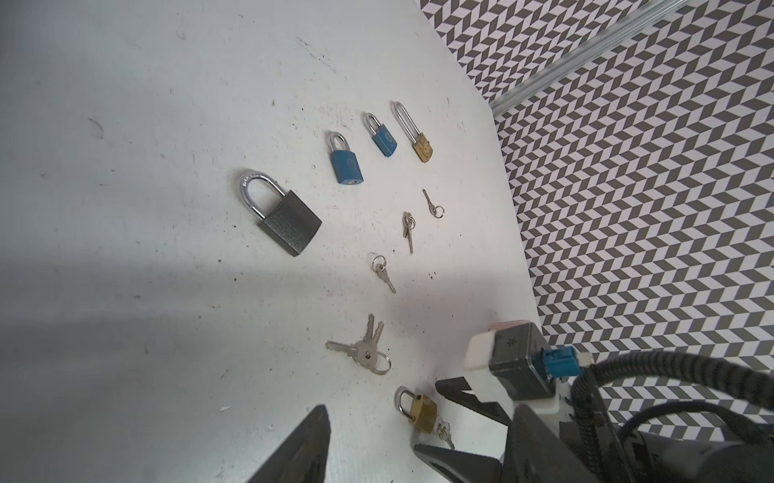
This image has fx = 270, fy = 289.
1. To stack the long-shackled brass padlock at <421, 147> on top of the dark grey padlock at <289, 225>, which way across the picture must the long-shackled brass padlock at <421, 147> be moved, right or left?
left
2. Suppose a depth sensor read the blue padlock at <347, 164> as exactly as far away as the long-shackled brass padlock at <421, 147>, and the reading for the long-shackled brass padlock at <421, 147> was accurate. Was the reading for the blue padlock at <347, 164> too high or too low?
too high
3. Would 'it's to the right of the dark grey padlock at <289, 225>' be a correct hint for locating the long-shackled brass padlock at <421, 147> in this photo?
yes
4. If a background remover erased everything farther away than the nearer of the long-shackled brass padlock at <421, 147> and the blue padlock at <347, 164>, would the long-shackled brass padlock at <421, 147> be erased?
yes
